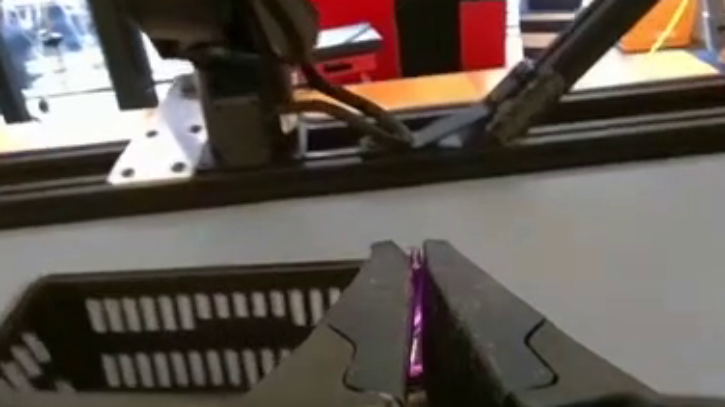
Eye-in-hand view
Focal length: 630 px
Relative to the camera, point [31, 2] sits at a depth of 2418 mm.
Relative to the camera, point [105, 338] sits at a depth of 229 mm.
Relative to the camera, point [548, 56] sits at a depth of 338 mm.
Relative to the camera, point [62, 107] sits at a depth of 2461 mm.
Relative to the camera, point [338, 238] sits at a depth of 317 mm.
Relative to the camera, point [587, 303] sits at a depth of 263 mm.
